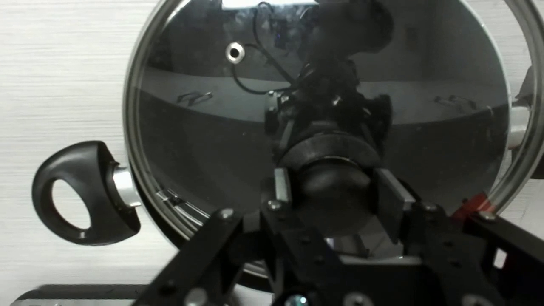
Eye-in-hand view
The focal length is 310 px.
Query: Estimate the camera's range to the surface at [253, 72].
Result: 17.3 cm.
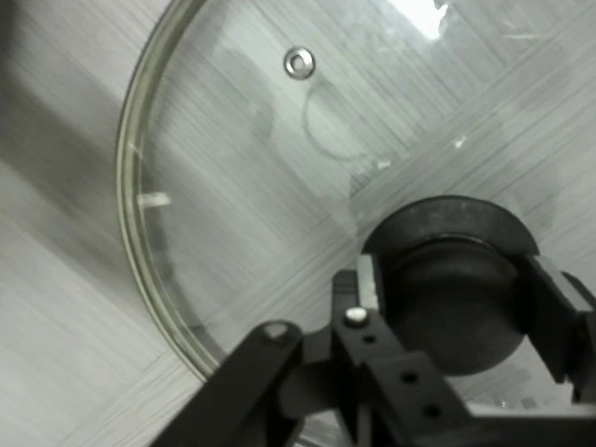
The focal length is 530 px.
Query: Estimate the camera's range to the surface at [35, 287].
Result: 27.0 cm.
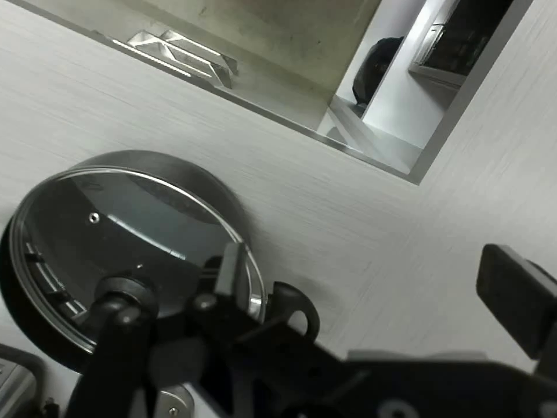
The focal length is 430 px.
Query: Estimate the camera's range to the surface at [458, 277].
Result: 52.7 cm.
